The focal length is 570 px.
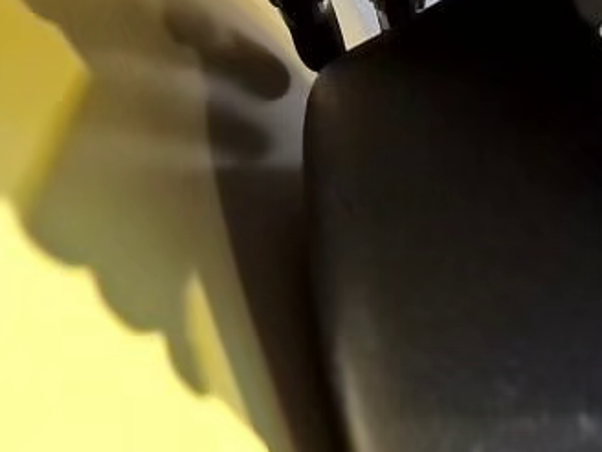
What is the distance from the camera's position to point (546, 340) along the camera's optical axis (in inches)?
2.93

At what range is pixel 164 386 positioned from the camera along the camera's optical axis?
0.294ft

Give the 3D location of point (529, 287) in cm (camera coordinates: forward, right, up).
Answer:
(7.9, 3.3, -0.9)

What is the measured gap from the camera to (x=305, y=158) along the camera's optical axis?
12.1 centimetres

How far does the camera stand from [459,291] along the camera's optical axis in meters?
0.084

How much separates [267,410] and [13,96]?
0.063 meters

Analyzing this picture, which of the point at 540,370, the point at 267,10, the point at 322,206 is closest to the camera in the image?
the point at 540,370

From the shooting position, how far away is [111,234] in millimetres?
97

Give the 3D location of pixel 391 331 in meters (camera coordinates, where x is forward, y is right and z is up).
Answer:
(0.087, 0.014, -0.016)

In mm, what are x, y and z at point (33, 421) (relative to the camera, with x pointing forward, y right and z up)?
(77, -30, -23)

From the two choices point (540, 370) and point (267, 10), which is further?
point (267, 10)

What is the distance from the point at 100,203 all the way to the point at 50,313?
0.067ft

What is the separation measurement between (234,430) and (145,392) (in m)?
0.016

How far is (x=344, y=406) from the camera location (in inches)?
3.53

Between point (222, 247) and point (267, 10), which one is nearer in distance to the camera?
point (222, 247)

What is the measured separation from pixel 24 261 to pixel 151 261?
1.9 centimetres

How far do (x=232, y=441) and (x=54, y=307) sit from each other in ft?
0.106

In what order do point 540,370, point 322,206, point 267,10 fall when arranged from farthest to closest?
point 267,10, point 322,206, point 540,370

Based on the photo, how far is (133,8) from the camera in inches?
5.31

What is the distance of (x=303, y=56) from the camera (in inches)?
6.42

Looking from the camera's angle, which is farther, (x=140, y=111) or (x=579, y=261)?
(x=140, y=111)

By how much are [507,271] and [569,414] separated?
0.022 meters

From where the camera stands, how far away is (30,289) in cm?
8.5
